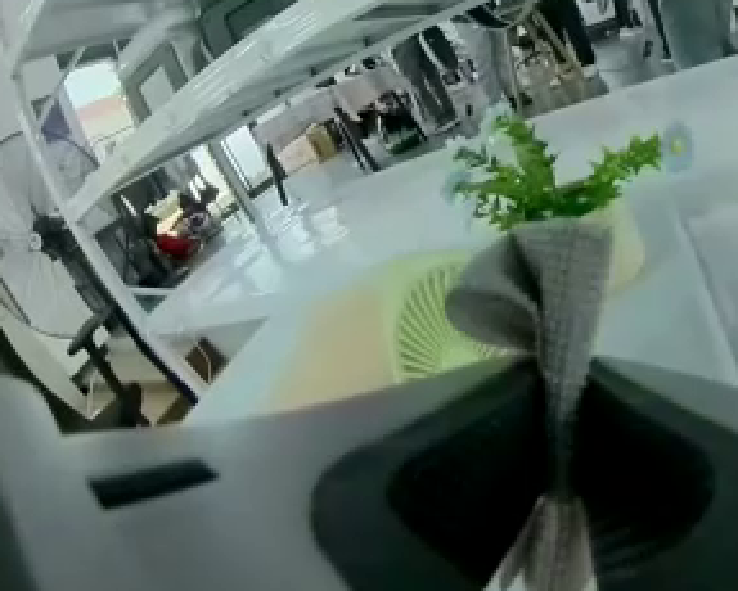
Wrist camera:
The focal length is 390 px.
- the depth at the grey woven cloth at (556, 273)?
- 0.090 m.
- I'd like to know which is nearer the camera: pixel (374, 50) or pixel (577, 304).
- Pixel (577, 304).
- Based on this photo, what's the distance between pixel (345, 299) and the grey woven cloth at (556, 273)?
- 0.418 m.
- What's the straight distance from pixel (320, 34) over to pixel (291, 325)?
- 0.408 m.
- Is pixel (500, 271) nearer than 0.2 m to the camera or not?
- Yes.
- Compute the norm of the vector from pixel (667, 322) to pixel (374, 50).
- 1.053 m.
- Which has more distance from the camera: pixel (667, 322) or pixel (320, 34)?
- Pixel (320, 34).
